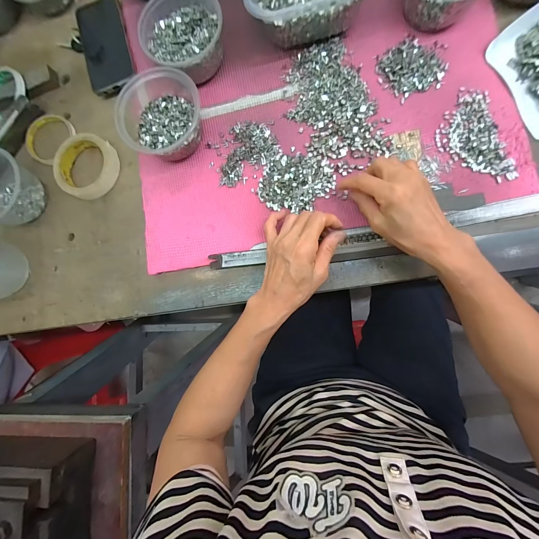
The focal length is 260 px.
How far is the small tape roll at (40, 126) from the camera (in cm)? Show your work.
Opposite edges: (63, 116), (31, 157)
Real size ≈ 8.7 cm
Size in the image = √((63 − 31)² + (157 − 116)²) = 52 px
Depth = focal length × real size / size in the image = 260 × 8.7 / 52 = 43.5 cm
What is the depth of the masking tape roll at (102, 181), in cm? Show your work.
Opposite edges: (52, 166), (120, 166)
Real size ≈ 10.8 cm
Size in the image = 120 − 52 = 68 px
Depth = focal length × real size / size in the image = 260 × 10.8 / 68 = 41.3 cm
